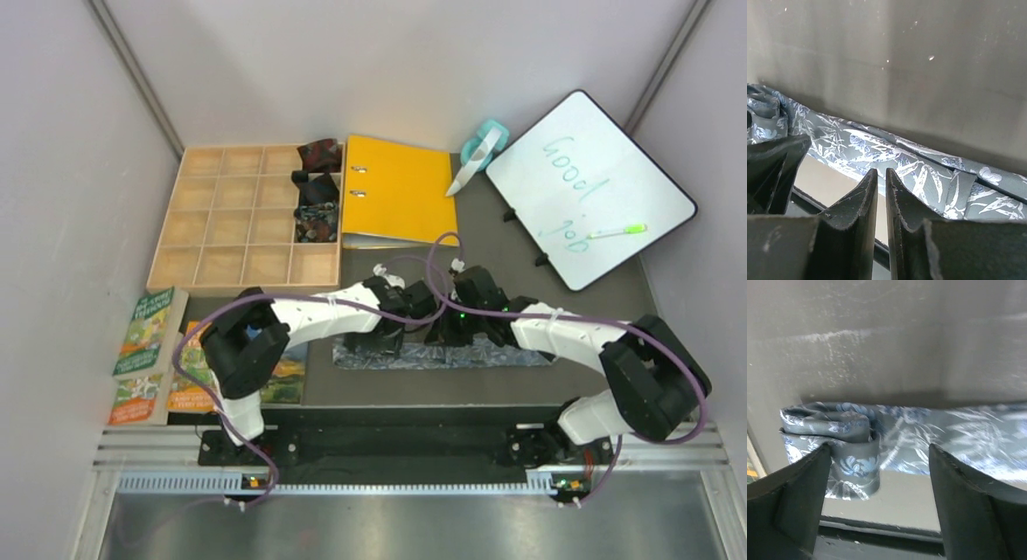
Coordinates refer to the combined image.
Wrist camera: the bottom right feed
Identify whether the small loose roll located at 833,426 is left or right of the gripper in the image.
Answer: Left
